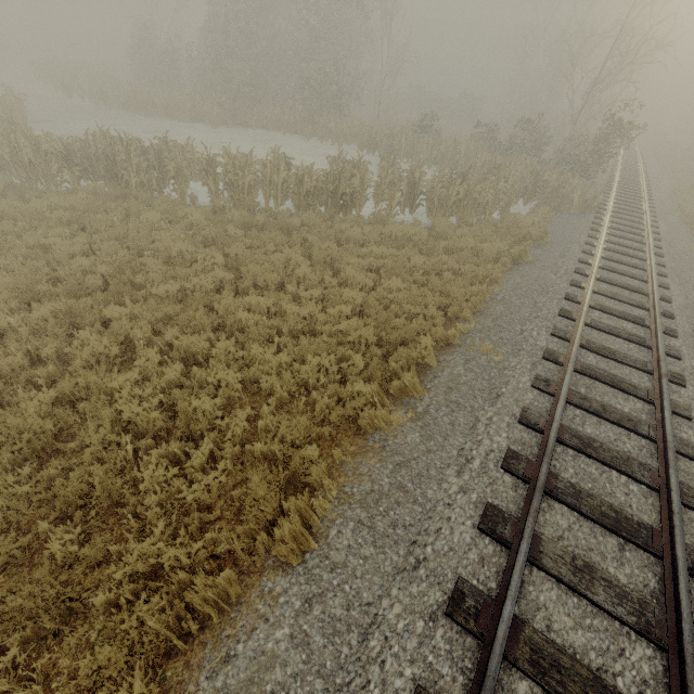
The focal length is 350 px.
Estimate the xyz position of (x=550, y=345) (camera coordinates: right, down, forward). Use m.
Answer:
(4.32, -0.03, 7.38)

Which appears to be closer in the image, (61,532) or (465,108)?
(61,532)

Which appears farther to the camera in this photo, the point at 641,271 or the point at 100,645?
the point at 641,271

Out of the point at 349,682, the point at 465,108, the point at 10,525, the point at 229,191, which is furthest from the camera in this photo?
the point at 465,108

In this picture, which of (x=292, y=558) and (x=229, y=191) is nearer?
(x=292, y=558)

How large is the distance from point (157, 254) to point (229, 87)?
24898 millimetres

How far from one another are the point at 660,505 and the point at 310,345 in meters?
5.83

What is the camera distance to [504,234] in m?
13.3

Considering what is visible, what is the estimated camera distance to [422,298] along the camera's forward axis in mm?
8648

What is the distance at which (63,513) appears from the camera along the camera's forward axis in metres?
4.39

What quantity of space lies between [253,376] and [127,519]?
9.10 ft

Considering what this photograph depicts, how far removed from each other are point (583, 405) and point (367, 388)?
3.74 m

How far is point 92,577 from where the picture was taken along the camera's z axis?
13.1 feet

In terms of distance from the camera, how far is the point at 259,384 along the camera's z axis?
6.54 m

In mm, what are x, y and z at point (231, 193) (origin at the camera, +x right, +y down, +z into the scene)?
(-4181, -5555, 12562)

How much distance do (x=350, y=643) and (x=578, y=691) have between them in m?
2.07

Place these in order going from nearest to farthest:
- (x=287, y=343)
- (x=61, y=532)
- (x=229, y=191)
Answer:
1. (x=61, y=532)
2. (x=287, y=343)
3. (x=229, y=191)

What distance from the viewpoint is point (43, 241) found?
9.27m

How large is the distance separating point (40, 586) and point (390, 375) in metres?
5.61

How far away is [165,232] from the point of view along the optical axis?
421 inches

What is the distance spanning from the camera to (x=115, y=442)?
5.11 m

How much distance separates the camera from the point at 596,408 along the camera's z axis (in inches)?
234

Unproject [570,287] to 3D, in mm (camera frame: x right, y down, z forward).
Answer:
(6226, -1643, 9648)
